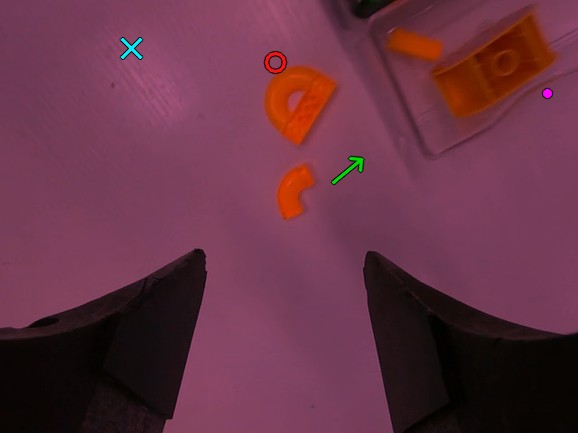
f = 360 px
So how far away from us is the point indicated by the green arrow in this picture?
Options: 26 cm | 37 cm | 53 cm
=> 26 cm
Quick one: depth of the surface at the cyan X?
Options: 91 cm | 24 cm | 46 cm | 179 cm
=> 24 cm
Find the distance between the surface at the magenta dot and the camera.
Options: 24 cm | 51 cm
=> 24 cm
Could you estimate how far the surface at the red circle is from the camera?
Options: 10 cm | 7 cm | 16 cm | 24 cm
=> 24 cm
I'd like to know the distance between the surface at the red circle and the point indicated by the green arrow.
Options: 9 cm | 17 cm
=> 9 cm
